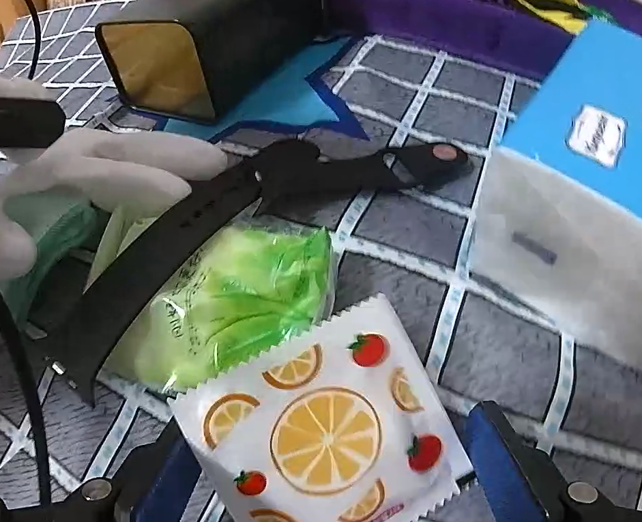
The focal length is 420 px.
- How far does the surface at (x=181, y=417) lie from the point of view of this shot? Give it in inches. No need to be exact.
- It's roughly 4 in from the lens.
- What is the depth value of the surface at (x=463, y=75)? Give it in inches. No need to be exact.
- Maybe 8 in.
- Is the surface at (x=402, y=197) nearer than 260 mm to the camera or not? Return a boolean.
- true
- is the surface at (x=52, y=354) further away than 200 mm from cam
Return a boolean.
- false
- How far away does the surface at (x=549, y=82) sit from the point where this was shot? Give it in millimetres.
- The camera is 119 mm from the surface at (x=549, y=82).
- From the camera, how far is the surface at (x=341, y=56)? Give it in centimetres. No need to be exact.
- 23 cm from the camera.
